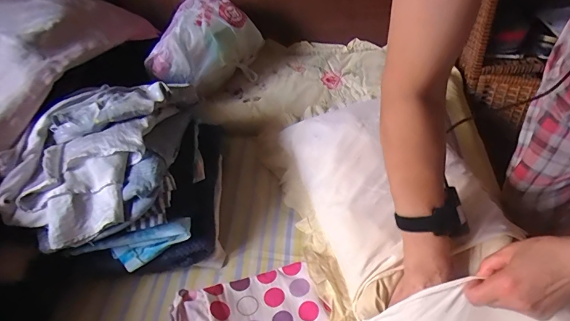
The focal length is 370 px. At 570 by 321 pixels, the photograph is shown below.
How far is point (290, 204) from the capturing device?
0.730 m

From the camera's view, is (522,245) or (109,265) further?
(109,265)

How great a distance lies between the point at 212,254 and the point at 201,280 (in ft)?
0.156

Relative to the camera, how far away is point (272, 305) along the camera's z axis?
574 millimetres

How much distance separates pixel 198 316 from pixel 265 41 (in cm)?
71.0

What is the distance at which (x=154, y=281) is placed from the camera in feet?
2.197

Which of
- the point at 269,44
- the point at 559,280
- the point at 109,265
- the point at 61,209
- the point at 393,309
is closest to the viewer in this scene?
the point at 559,280

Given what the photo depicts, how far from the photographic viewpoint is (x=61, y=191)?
0.570 meters

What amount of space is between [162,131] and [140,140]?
0.060 metres

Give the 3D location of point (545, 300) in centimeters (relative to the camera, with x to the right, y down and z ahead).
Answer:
(28.2, 15.1, 37.8)

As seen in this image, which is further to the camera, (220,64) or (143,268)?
(220,64)

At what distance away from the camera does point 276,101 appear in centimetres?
93.9

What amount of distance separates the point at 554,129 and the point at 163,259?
26.81 inches

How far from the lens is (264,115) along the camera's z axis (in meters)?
0.912

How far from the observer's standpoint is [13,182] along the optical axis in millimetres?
584

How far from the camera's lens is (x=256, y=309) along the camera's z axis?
57.9 cm

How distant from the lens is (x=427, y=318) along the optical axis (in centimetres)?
45.5

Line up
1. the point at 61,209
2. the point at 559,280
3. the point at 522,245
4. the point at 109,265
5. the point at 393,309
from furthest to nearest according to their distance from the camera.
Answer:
the point at 109,265, the point at 61,209, the point at 393,309, the point at 522,245, the point at 559,280

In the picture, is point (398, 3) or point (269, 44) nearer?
point (398, 3)

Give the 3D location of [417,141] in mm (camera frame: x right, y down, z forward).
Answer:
(154, -23, 426)

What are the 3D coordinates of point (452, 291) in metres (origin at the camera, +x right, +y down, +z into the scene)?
(0.214, 0.167, 0.455)

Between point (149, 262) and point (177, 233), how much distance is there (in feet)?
0.231

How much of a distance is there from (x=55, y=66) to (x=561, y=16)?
1.197 m
